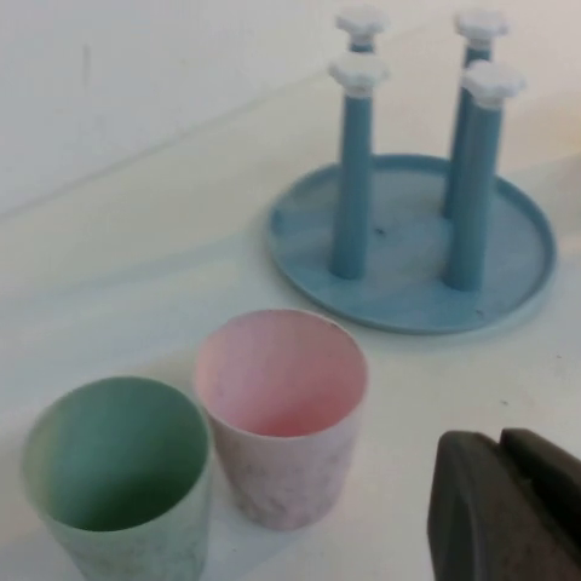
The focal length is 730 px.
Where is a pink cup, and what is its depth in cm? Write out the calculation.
Position in the image: (282, 374)
Opposite edges: (258, 311), (327, 510)
Span in pixels = sqrt((327 - 258)**2 + (510 - 311)**2) = 211 px
Actual span ~ 10.2 cm
Distance from the camera = focal length * actual span / span in pixels = 730 * 10.2 / 211 = 35.3 cm
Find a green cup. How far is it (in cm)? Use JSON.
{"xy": [118, 475], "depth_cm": 34.7}
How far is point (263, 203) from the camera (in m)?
0.555
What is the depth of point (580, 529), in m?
0.085
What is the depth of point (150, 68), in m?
0.569
